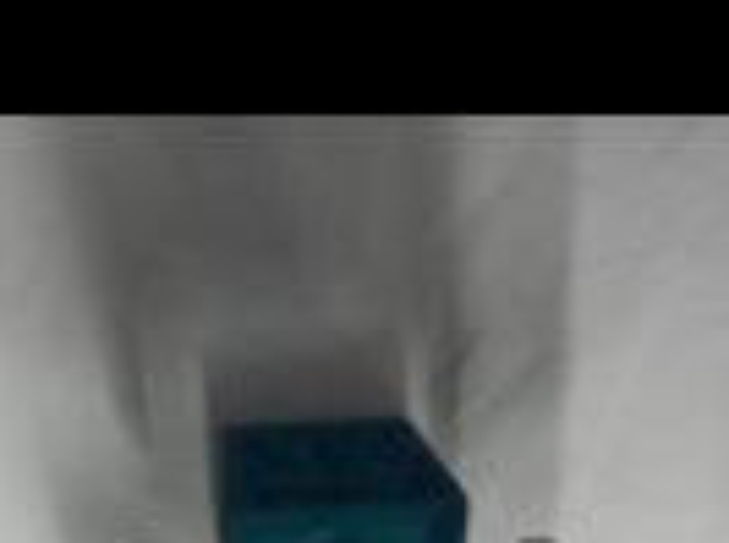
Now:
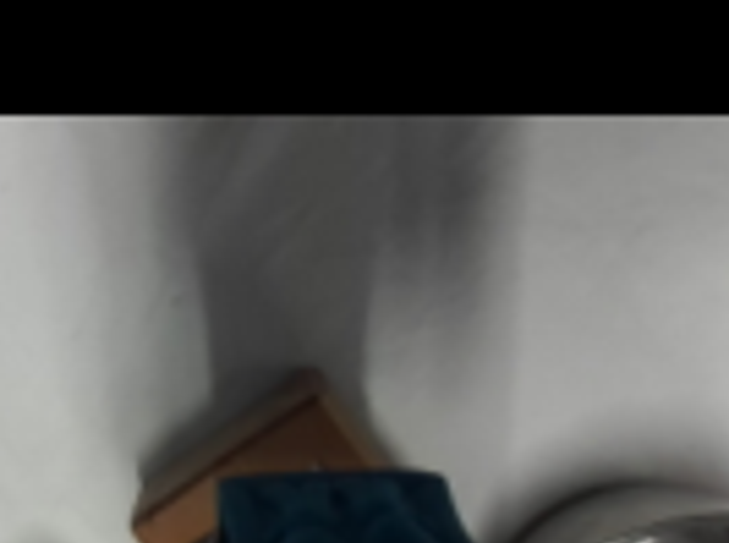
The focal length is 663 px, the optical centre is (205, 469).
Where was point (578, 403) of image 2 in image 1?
out of view
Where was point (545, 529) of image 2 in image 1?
out of view
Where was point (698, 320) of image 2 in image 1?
out of view
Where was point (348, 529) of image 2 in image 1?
moved
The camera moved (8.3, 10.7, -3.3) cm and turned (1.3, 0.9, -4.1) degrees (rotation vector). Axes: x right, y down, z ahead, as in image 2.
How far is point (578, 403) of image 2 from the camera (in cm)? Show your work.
Match in image 1: out of view, so can't triangulate
Depth ≈ 25.8 cm
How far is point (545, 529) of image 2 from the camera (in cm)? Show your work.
Match in image 1: out of view, so can't triangulate
Depth ≈ 27.1 cm
